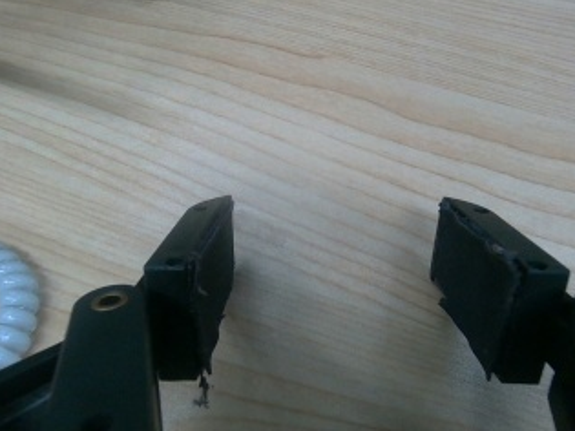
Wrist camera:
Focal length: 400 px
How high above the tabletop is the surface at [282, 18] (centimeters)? 0.0 centimetres
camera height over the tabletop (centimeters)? 10.3 centimetres
